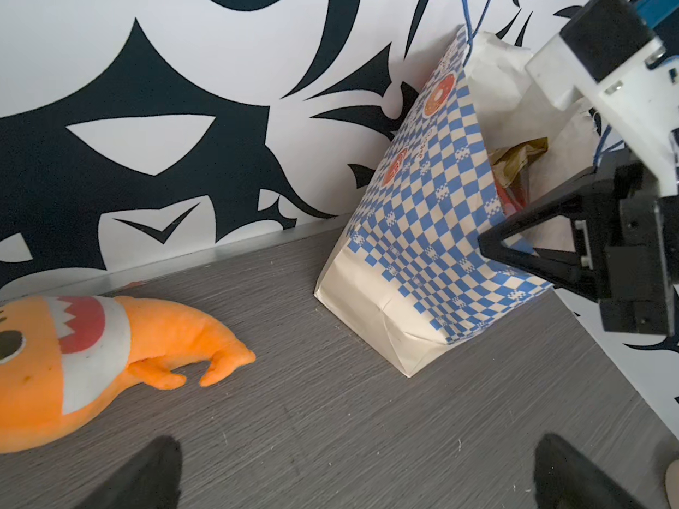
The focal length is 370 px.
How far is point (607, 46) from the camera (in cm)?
16.1
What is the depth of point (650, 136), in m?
0.17
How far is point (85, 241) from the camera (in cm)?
37.7
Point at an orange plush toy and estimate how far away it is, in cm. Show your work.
Location: (21, 376)
Edges: (24, 298), (71, 431)
Apparent size = √((71 - 24)² + (431 - 298)²) = 141 px
Actual size ≈ 10.0 cm
Depth = focal length × actual size / apparent size = 370 × 10.0 / 141 = 26.2 cm
